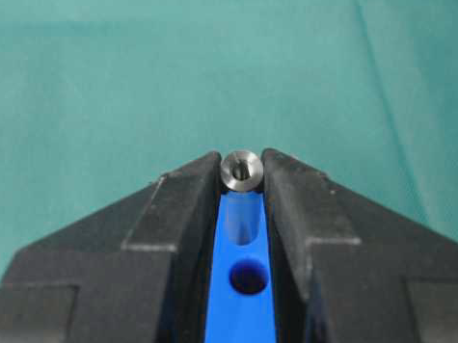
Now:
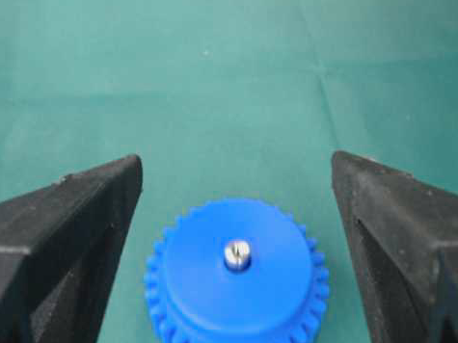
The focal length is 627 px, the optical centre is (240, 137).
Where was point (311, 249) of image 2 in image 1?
hidden
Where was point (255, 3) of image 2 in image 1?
out of view
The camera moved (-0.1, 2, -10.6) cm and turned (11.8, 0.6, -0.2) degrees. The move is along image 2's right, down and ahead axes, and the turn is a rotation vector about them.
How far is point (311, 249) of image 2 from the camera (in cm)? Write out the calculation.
Same point in image 1: hidden, so can't triangulate
Depth ≈ 31.0 cm
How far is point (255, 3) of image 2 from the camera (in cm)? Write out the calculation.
Same point in image 1: out of view, so can't triangulate
Depth ≈ 47.6 cm
